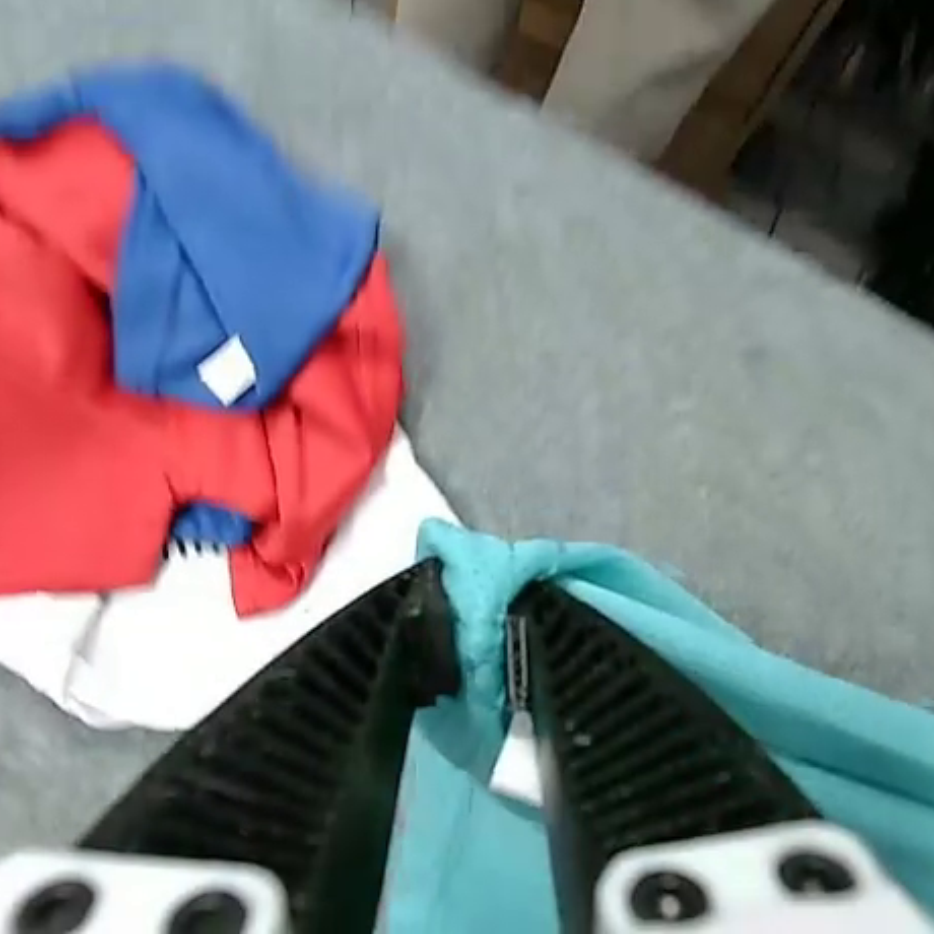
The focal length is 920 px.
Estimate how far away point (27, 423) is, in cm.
35.1
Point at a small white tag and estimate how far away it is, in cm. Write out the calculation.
Location: (228, 370)
Opposite edges: (210, 387), (249, 355)
Span in pixels = sqrt((249 - 210)^2 + (387 - 355)^2) = 50 px
Physical span ≈ 2.0 cm
Distance = focal length * physical span / span in pixels = 920 * 2.0 / 50 = 36.8 cm
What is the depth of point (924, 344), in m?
0.501
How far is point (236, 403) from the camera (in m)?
0.366
